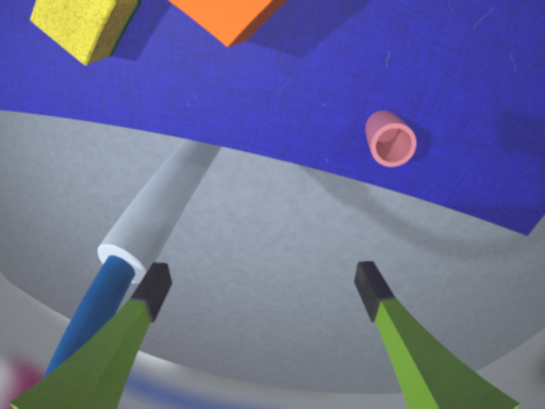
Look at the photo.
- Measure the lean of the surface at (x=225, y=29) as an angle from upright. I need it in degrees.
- roughly 90°
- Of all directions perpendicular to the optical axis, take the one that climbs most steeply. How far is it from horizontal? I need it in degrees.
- roughly 39°
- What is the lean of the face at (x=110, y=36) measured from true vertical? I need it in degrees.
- roughly 0°
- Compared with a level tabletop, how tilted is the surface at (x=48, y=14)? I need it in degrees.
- roughly 0°
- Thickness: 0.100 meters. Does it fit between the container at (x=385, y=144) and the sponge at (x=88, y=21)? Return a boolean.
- true
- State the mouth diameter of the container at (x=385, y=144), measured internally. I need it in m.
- roughly 0.027 meters
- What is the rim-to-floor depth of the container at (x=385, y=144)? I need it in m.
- roughly 0.032 meters
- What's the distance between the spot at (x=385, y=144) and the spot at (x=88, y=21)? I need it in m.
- roughly 0.254 meters
